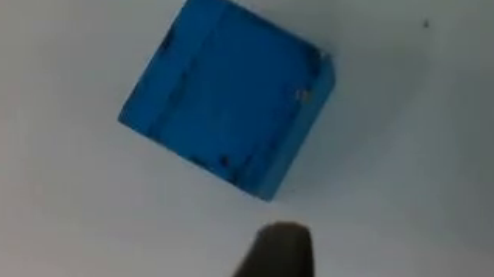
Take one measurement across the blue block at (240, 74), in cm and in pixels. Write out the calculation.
Actual size ≈ 4.8 cm
Opposite edges: (193, 161), (269, 22)
Size in pixels = √((269 − 193)² + (161 − 22)²) = 158 px
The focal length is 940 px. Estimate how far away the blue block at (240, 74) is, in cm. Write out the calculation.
Depth = focal length × actual size / size in pixels = 940 × 4.8 / 158 = 28.6 cm
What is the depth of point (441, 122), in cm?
33.3
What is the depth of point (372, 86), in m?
0.336
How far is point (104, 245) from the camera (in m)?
0.328
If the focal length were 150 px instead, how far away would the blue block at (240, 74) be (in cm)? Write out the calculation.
Depth = focal length × actual size / size in pixels = 150 × 4.8 / 158 = 4.6 cm
